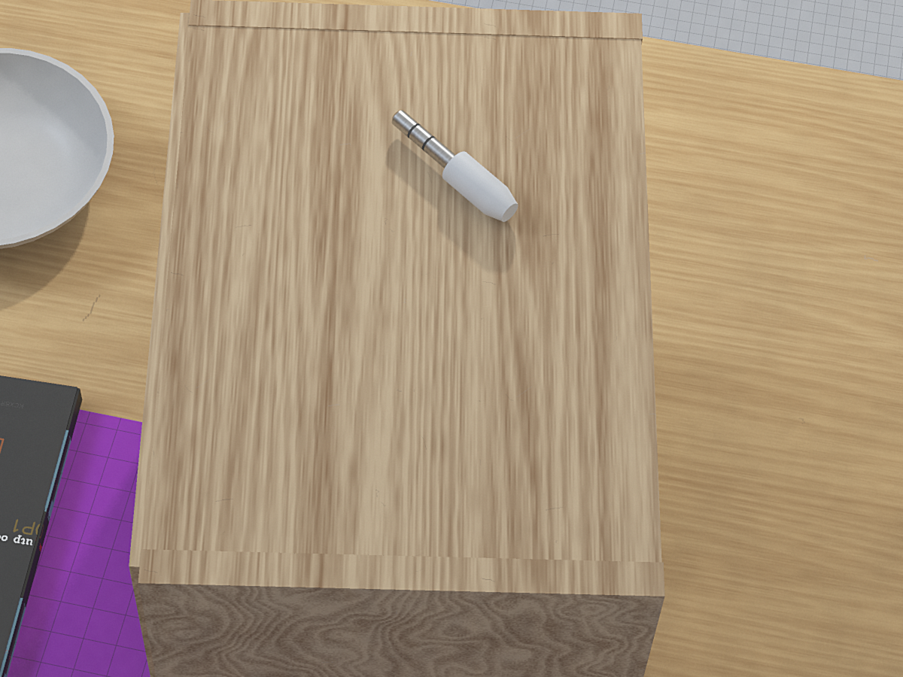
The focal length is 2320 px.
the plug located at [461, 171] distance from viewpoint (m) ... 0.815
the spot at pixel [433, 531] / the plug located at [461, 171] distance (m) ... 0.136
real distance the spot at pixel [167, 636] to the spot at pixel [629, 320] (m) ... 0.190
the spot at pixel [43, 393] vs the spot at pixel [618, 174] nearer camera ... spot at pixel [618, 174]
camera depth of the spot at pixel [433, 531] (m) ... 0.754
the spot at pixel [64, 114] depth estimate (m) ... 1.098
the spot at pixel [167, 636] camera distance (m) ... 0.776
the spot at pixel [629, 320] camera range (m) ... 0.799
